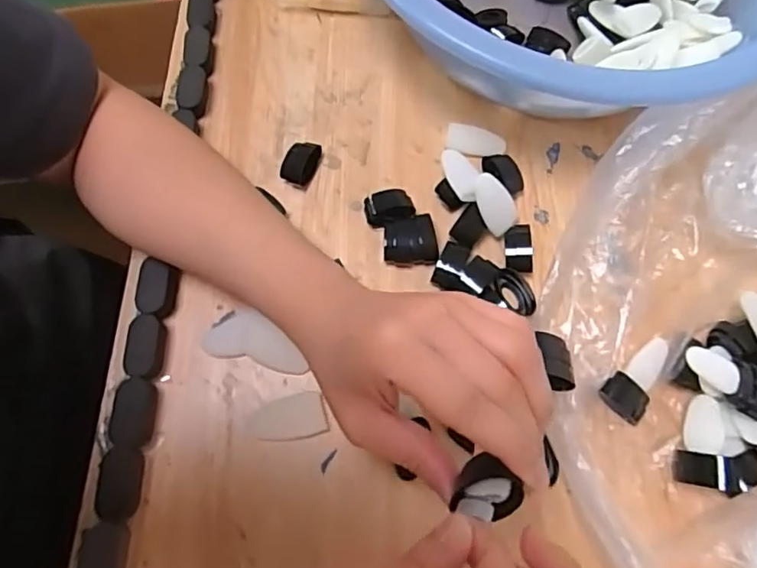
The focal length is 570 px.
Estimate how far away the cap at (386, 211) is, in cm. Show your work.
Opposite edges: (365, 216), (411, 199)
Physical span ≈ 3.4 cm
Span in the image = sqrt((411 - 365)^2 + (216 - 199)^2) = 49 px
Depth = focal length * physical span / span in the image = 570 * 3.4 / 49 = 39.6 cm
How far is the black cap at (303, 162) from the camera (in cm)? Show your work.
Opposite edges: (316, 144), (295, 187)
Physical span ≈ 3.5 cm
Span in the image = sqrt((316 - 295)^2 + (187 - 144)^2) = 48 px
Depth = focal length * physical span / span in the image = 570 * 3.5 / 48 = 41.6 cm
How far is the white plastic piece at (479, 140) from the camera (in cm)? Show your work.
Opposite edges: (445, 135), (506, 148)
Physical span ≈ 4.6 cm
Span in the image = sqrt((506 - 445)^2 + (148 - 135)^2) = 62 px
Depth = focal length * physical span / span in the image = 570 * 4.6 / 62 = 42.3 cm
